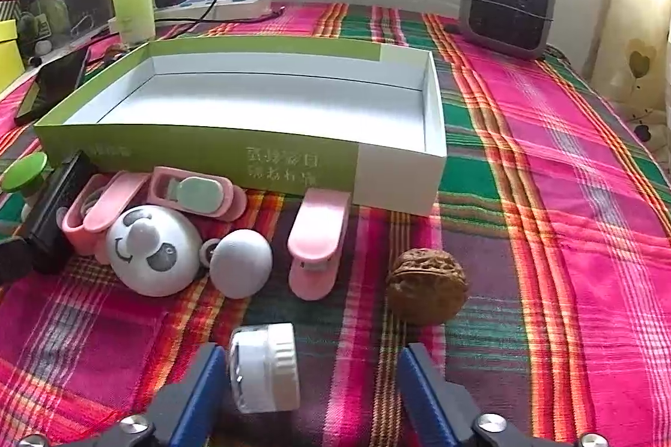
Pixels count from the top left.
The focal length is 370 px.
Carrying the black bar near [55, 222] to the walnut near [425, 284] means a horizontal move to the right in the frame.
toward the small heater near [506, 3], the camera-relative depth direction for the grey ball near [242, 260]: farther
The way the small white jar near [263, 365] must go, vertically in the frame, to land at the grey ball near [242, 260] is up.
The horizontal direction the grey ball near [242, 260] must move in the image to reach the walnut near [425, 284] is right.
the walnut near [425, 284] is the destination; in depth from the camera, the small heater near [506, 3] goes closer
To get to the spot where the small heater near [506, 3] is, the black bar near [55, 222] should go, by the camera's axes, 356 mm to the right, 286 mm up and 167 mm forward.
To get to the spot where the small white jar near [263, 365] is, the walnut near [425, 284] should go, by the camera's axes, 53 mm to the left, 21 mm down and 22 mm back.
